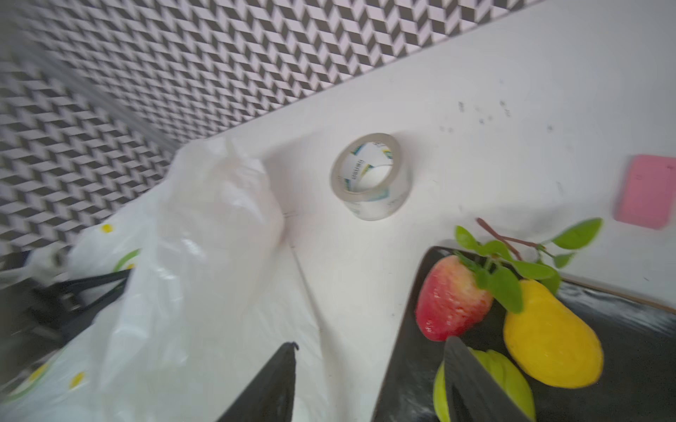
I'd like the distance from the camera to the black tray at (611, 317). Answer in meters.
approximately 0.18 meters
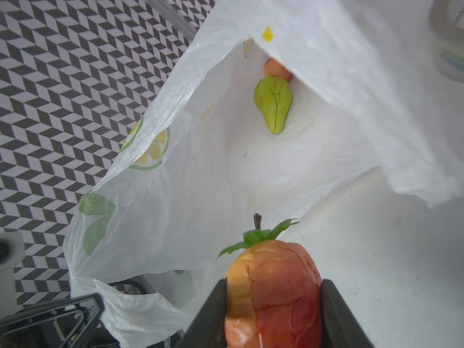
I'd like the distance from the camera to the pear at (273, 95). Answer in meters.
approximately 0.32 meters
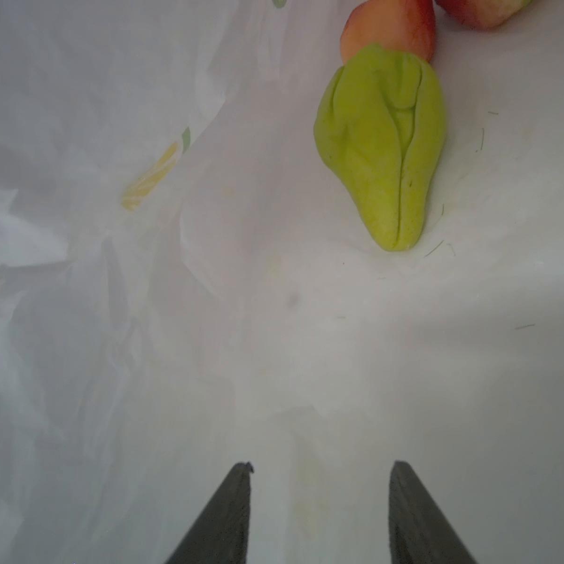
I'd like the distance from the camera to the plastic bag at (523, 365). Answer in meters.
approximately 0.12 meters
